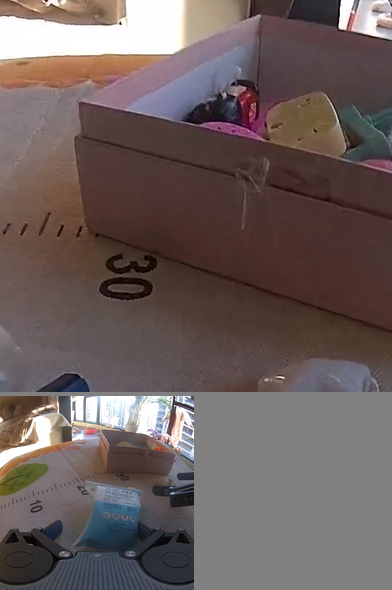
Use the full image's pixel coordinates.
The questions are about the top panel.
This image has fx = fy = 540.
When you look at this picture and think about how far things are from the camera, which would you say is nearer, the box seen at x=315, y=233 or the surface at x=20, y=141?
The box seen at x=315, y=233.
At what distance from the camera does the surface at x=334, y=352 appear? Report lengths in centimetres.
Approx. 19.6 centimetres.
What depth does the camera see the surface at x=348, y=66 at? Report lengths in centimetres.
Approx. 35.2 centimetres.
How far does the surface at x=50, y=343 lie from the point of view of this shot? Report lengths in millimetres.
Approx. 204 millimetres.
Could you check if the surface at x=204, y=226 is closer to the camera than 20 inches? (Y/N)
Y.
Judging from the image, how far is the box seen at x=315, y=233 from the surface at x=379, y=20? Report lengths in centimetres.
Approx. 299.5 centimetres.
